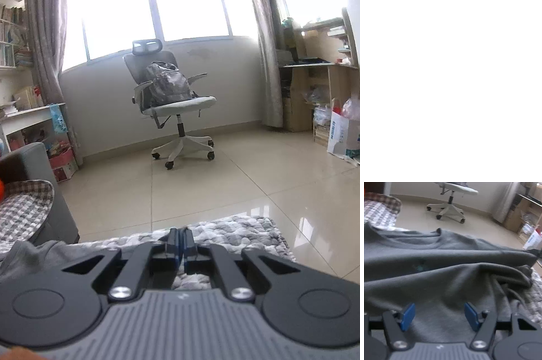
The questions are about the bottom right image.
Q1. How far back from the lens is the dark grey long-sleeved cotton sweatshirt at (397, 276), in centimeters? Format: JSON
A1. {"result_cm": 20.7}

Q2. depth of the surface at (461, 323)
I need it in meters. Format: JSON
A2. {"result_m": 0.179}

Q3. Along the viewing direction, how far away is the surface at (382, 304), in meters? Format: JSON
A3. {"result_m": 0.156}

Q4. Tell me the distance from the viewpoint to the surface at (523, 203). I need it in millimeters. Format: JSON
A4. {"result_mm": 2077}

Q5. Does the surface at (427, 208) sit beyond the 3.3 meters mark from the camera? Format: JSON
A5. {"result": false}

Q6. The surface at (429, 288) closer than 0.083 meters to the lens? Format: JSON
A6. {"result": false}

